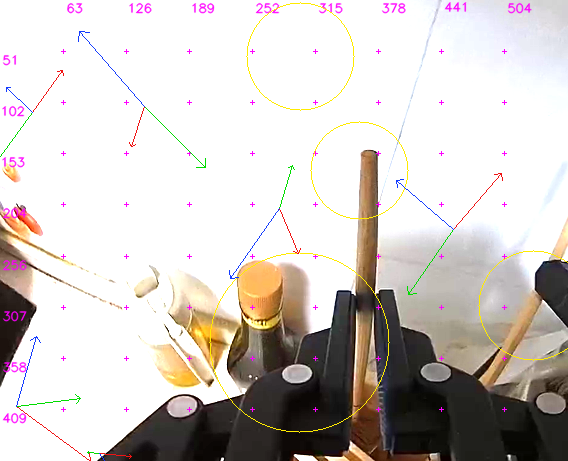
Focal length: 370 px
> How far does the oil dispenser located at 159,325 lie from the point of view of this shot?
307 mm
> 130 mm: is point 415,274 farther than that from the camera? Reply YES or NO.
YES
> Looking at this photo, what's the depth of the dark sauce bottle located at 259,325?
261 mm
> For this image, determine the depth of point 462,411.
61 mm
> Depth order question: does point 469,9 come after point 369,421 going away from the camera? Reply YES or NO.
NO
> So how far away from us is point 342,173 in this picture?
214 mm
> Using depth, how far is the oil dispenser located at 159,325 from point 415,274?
219 mm
